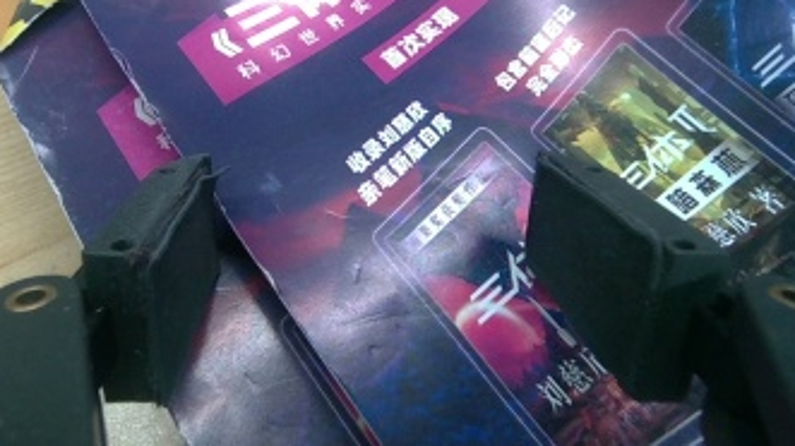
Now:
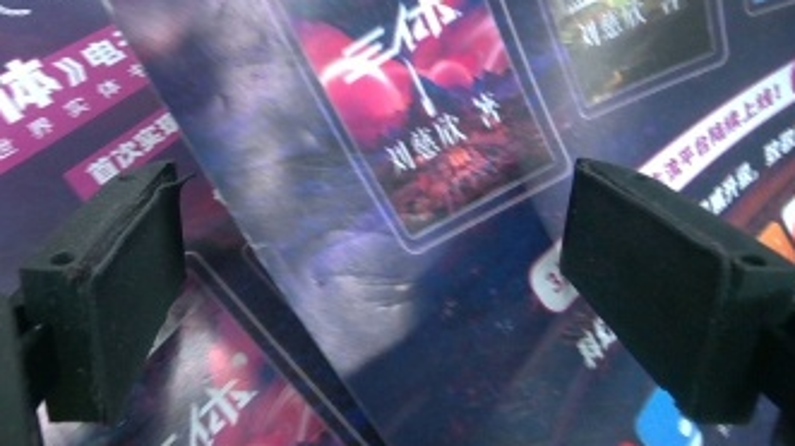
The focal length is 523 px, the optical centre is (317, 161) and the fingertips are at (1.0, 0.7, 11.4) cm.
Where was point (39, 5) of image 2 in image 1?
out of view
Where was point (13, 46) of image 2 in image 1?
out of view
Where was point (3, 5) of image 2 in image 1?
out of view
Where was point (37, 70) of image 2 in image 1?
out of view
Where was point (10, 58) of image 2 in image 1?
out of view
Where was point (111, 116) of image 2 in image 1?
[391, 12]
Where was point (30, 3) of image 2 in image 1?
out of view
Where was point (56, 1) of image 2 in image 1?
out of view
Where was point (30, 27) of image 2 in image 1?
out of view
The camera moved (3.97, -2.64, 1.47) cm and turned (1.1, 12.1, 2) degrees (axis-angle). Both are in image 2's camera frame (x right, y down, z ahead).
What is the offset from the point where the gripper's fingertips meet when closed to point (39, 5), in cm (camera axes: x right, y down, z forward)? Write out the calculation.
Same point in image 1: out of view, so can't triangulate
Depth by eye ≈ 14.5 cm
Right of the camera = (x - centre x) * depth / focal length = (39 - 317) * 14.5 / 523 = -7.7 cm
Down from the camera = (y - centre y) * depth / focal length = (5 - 161) * 14.5 / 523 = -4.3 cm
From the fingertips = (right, down, depth) - fingertips = (-7.7, -4.3, 14.5) - (1.0, 0.7, 11.4) = (-8.7, -5.0, 3.1) cm
Between the fingers? no
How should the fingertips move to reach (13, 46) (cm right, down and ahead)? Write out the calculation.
Same point in image 1: out of view, so can't triangulate
Depth by eye ≈ 13.5 cm
Right of the camera = (x - centre x) * depth / focal length = (13 - 317) * 13.5 / 523 = -7.8 cm
Down from the camera = (y - centre y) * depth / focal length = (46 - 161) * 13.5 / 523 = -3.0 cm
From the fingertips = (right, down, depth) - fingertips = (-7.8, -3.0, 13.5) - (1.0, 0.7, 11.4) = (-8.8, -3.7, 2.1) cm
Between the fingers? no
